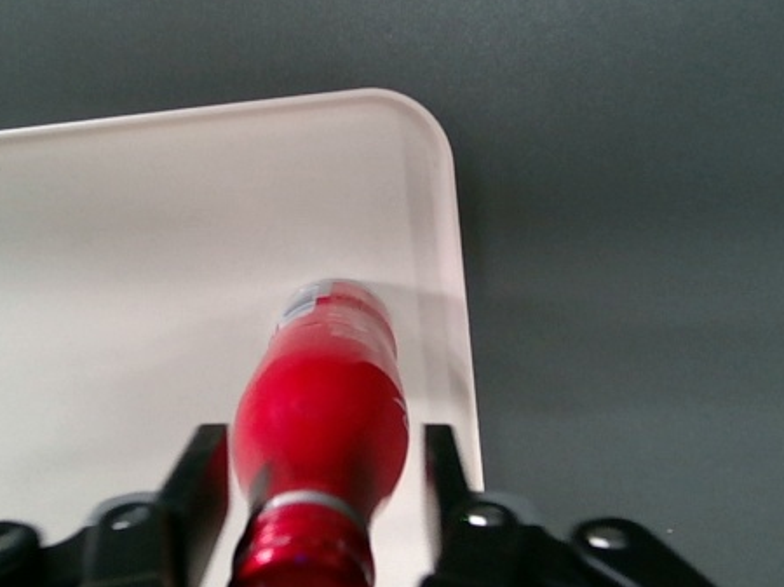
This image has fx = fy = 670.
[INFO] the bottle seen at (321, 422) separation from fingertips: 8 mm
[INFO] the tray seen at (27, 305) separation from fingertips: 192 mm
